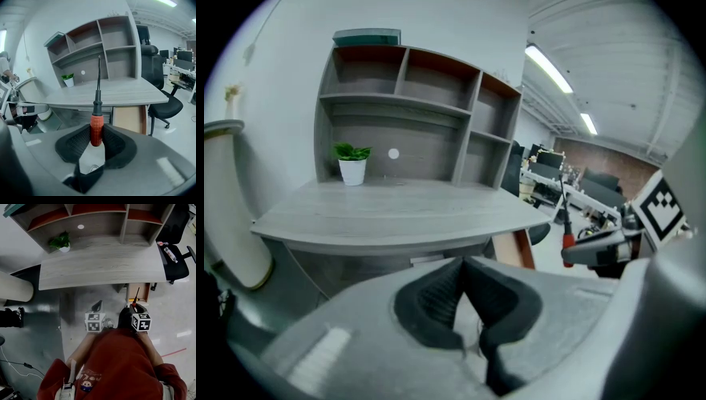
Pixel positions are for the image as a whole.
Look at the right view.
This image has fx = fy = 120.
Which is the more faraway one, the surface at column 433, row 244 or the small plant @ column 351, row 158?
the small plant @ column 351, row 158
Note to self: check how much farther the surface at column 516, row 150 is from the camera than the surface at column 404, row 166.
about 20.6in
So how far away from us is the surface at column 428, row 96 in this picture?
about 17.5in
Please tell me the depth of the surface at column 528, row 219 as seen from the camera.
about 15.3in
